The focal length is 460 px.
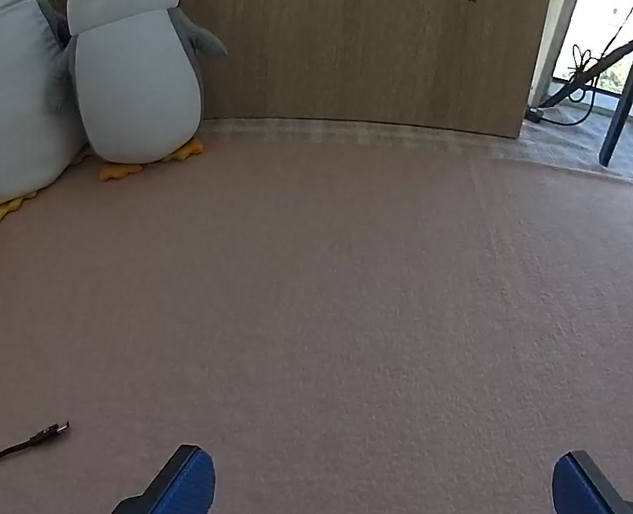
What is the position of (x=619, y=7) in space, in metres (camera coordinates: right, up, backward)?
(0.393, 0.366, -0.475)

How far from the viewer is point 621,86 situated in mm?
582

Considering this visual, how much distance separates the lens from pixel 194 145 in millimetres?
447

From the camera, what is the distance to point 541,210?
40.0cm

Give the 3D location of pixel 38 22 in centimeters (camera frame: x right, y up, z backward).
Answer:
(-27.7, 23.5, -35.3)

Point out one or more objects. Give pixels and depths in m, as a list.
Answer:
- penguins (57, 70): 0.372 m

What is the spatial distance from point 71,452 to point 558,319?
348mm

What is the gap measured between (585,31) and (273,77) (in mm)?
425

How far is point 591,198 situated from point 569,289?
0.494ft

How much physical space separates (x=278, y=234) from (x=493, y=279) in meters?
0.171

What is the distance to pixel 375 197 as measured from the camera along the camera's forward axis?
0.402 meters

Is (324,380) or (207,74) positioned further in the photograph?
(207,74)

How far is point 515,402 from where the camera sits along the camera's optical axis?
0.264m

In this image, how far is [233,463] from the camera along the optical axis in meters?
0.239

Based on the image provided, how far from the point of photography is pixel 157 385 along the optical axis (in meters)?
0.273

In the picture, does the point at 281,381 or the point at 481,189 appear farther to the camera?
the point at 481,189

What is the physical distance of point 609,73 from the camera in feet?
1.881

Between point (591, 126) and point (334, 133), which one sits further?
point (591, 126)
